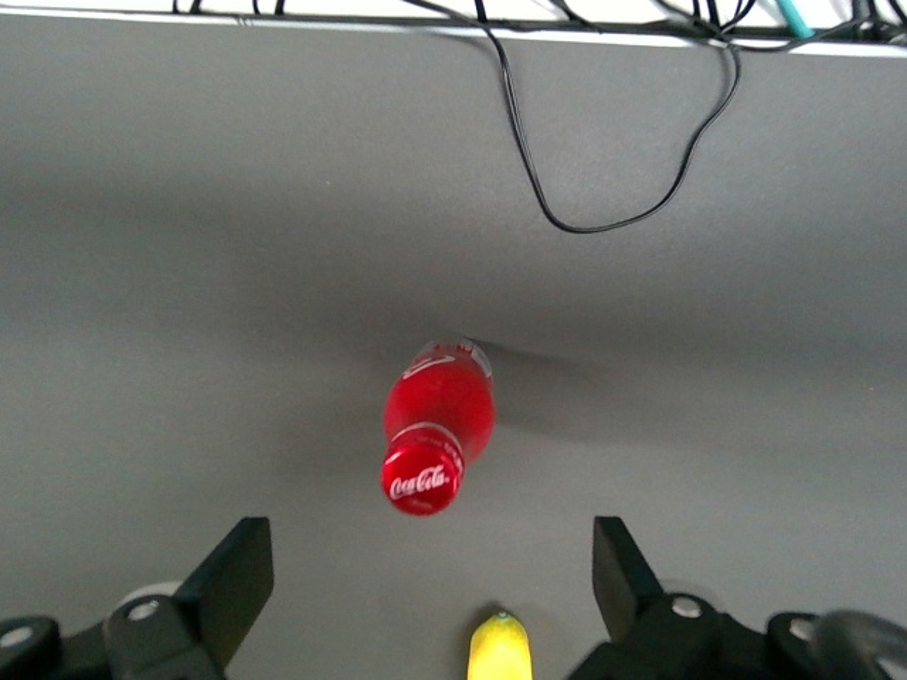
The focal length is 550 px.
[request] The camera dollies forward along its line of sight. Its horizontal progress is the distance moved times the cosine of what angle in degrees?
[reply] 83
